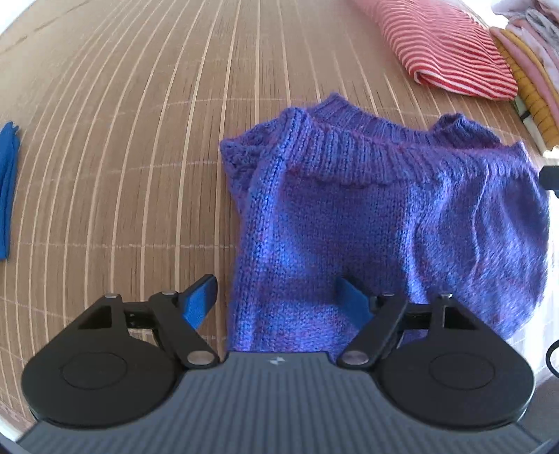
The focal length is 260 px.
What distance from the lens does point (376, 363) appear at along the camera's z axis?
62mm

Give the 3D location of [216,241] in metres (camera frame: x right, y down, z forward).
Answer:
(-0.043, 0.008, 0.168)

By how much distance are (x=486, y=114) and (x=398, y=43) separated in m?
0.148

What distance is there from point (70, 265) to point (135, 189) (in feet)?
0.269

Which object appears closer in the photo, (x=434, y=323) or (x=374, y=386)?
(x=374, y=386)

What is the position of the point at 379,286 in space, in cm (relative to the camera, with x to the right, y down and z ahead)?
(5.9, 3.4, 14.7)

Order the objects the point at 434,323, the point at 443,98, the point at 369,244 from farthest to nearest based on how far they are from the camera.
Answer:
the point at 443,98, the point at 369,244, the point at 434,323

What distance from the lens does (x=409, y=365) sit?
0.056m

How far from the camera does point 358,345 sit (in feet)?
0.221

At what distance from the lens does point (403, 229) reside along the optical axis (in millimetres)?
143

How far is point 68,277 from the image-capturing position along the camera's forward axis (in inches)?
5.89

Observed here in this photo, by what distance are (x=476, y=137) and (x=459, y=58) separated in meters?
0.156

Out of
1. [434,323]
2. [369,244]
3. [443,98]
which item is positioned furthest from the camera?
[443,98]

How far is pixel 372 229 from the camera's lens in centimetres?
14.7

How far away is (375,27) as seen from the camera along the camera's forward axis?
27.9 centimetres

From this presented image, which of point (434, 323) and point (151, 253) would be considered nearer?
point (434, 323)

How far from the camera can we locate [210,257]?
0.164 metres

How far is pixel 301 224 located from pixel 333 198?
2.5 centimetres

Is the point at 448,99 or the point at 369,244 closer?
the point at 369,244

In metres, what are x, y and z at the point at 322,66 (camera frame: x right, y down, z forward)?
(0.043, -0.171, 0.234)

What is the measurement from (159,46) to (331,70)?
0.205m

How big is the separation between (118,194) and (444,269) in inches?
9.48

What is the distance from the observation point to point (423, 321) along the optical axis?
0.085m
